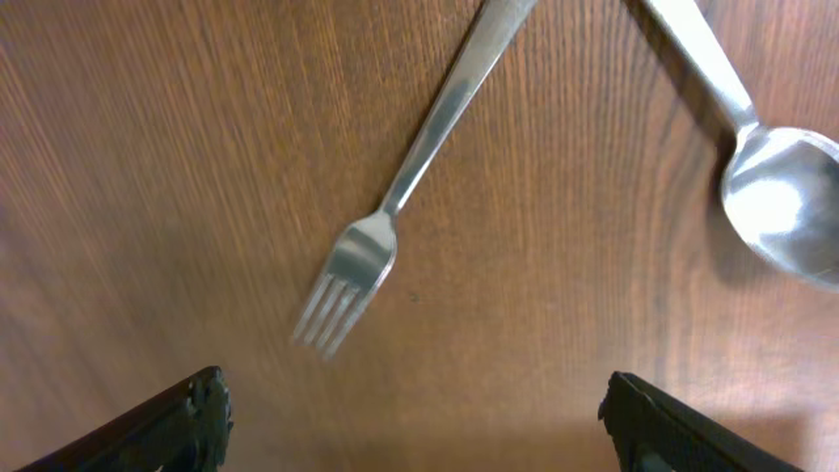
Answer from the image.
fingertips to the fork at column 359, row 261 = 0.107 m.
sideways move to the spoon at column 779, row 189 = Right: 0.139 m.
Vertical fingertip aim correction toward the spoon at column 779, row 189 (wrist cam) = Up.
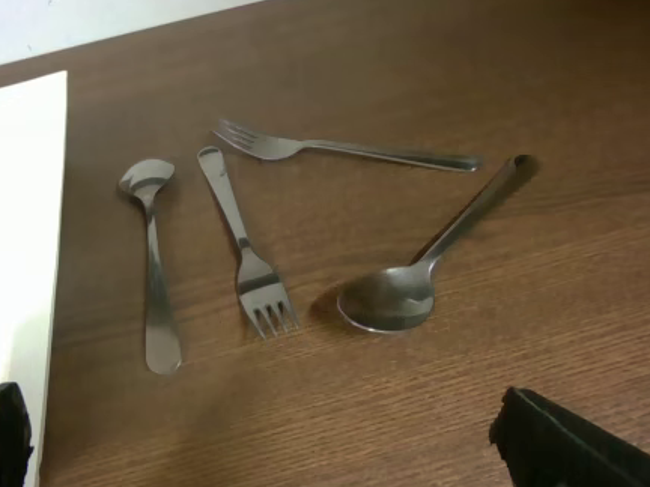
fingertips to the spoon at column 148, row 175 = 0.299 m.
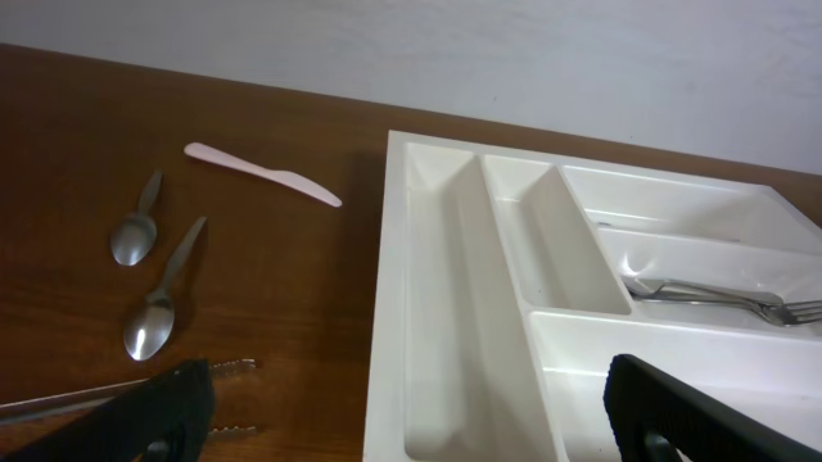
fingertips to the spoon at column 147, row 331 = 0.225 m.
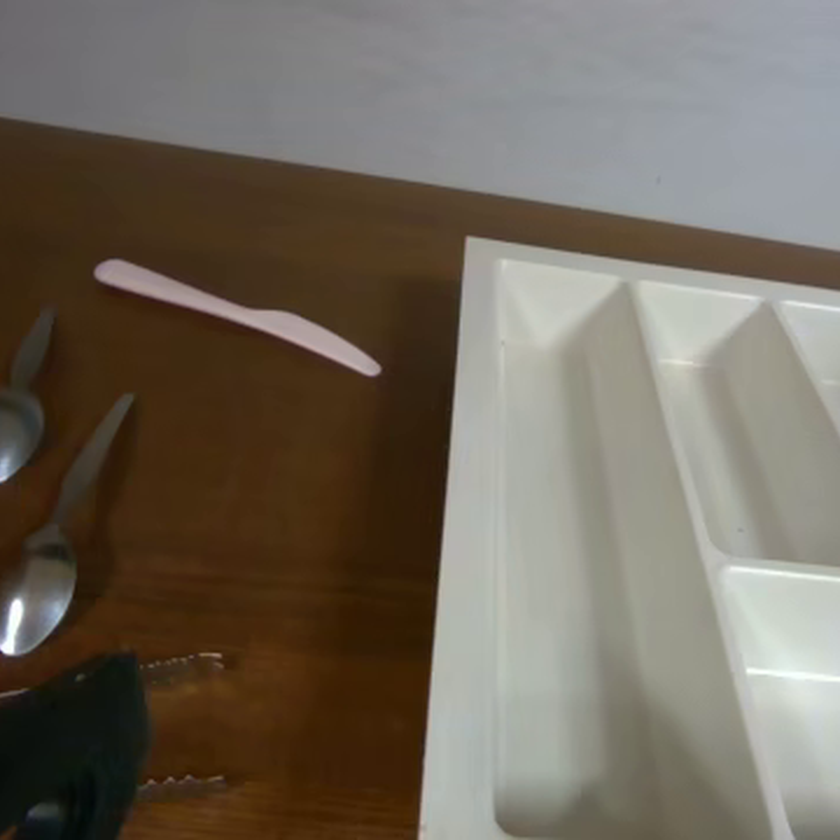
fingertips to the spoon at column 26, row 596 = 0.225 m.
